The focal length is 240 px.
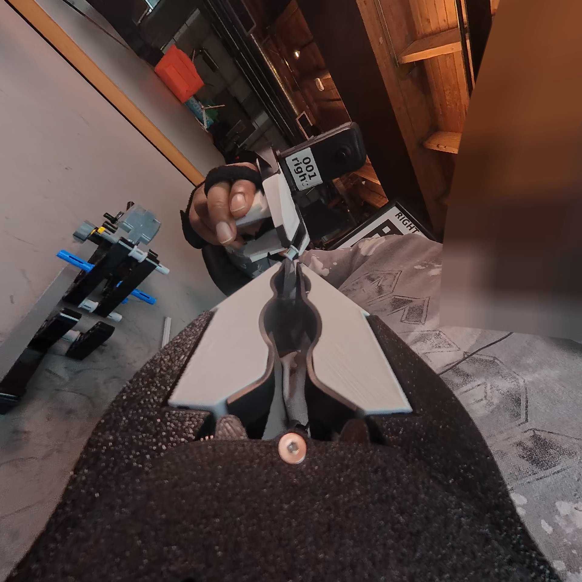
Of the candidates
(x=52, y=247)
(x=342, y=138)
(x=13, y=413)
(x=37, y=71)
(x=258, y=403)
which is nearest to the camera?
(x=258, y=403)

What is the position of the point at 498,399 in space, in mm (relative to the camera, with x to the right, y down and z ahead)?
(179, 94, 211)

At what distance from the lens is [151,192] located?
0.374 m

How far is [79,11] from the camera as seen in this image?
0.679 meters

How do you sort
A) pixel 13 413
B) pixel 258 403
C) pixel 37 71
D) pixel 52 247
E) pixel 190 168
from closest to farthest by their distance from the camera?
pixel 258 403 < pixel 13 413 < pixel 52 247 < pixel 37 71 < pixel 190 168

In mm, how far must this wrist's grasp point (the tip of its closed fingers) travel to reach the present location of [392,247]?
290

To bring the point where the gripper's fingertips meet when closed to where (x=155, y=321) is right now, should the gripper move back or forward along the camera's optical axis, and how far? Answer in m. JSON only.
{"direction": "forward", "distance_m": 0.058}

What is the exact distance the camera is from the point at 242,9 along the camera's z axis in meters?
4.170

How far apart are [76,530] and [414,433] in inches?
2.74

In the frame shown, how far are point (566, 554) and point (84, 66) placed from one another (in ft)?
2.819

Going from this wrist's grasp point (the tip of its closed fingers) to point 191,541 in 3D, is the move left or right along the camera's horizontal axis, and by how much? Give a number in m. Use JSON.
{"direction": "left", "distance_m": 0.016}

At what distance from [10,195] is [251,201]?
17.1 centimetres

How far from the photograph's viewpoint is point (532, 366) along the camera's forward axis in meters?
0.214

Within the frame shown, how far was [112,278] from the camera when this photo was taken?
17.4 cm

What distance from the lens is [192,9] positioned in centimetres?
390.6

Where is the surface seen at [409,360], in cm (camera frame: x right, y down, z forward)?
(3.7, 2.2, 7.7)

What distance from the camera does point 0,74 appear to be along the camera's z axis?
257 mm

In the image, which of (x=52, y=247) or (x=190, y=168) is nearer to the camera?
(x=52, y=247)

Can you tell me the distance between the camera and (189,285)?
29.3 cm

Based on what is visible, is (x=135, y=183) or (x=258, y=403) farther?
(x=135, y=183)

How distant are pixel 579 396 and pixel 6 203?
44.5cm

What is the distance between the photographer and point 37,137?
0.792 ft

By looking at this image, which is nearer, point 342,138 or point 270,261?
point 342,138

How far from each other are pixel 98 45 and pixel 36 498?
0.923 metres

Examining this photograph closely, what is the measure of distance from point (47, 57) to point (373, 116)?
4.390 m

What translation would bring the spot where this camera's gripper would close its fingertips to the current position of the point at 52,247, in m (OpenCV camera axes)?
(-0.171, -0.017, 0.022)

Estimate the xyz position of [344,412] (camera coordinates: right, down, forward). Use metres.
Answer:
(0.015, 0.033, 0.067)
